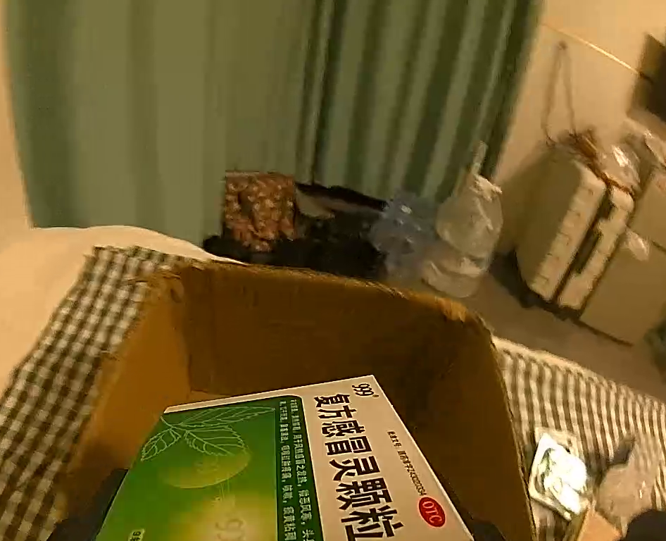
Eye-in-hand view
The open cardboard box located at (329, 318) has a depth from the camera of 289 millimetres.
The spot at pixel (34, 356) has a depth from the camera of 328 millimetres.
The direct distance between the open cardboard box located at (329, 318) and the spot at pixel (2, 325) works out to 335 millimetres.
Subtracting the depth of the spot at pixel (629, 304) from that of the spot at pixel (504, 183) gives 293 millimetres.
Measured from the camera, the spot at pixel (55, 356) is 335 millimetres away.
